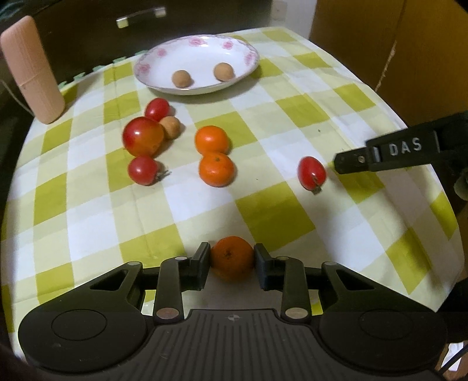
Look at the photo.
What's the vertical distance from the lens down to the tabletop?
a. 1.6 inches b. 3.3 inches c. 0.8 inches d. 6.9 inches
d
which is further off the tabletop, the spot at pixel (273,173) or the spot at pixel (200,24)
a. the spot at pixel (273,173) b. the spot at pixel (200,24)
b
